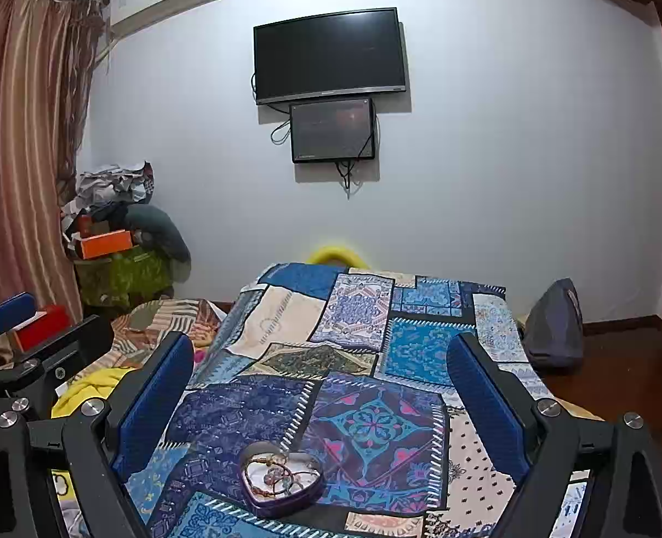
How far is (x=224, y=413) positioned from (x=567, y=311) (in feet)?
5.140

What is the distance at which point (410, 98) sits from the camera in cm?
143.1

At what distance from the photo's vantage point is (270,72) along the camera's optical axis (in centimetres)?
144.4

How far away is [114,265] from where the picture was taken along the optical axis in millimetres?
1480

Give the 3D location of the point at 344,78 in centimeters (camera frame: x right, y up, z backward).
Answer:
(7.2, 87.9, -139.2)

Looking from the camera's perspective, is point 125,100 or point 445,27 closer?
point 445,27

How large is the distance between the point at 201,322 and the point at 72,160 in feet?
5.448

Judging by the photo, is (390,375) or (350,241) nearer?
(390,375)

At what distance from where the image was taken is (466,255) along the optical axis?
5.235 feet

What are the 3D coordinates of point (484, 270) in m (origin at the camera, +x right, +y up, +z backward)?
(0.778, -0.017, -1.598)

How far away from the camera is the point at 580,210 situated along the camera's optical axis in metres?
1.390

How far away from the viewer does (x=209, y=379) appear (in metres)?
0.582

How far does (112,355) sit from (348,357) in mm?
743

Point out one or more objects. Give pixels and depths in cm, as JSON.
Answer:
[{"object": "dark bag", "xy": [553, 322], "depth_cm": 135.2}]

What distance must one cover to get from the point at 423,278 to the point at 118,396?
100.7cm

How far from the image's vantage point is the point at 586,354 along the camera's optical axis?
4.534 ft

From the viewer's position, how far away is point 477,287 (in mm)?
930

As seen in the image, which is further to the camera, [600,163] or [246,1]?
[246,1]
